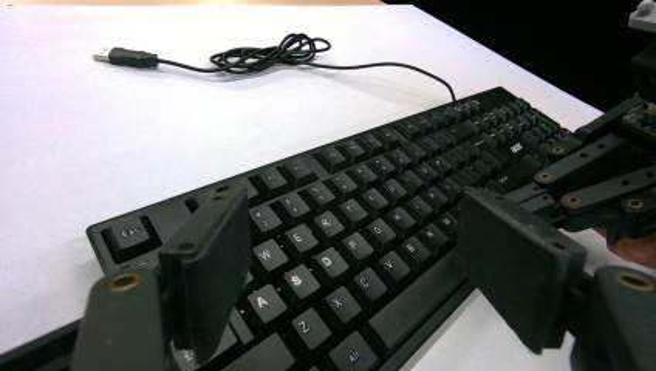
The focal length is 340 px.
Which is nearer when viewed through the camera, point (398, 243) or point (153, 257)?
point (153, 257)

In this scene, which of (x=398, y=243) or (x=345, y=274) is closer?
(x=345, y=274)

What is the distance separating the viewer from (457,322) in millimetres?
183

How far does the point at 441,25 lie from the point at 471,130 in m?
0.388

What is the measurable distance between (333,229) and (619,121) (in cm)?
17.3

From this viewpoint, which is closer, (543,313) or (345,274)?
(543,313)

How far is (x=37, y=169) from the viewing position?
0.182 m

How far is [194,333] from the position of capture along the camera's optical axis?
2.70 inches

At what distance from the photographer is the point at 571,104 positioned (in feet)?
1.564

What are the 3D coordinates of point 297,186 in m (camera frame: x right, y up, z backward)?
(-0.018, 0.000, -0.197)

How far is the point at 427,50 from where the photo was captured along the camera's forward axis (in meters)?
0.479

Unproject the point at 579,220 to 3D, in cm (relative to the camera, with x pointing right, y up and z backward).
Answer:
(12.4, -1.7, -16.5)

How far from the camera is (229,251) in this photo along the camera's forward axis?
84mm

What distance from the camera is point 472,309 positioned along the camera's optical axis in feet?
0.625

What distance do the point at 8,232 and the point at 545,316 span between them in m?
0.210

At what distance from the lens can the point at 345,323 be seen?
14.5cm

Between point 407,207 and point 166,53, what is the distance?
252 mm

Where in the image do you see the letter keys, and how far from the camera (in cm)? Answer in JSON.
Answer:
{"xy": [372, 201], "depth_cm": 20.0}
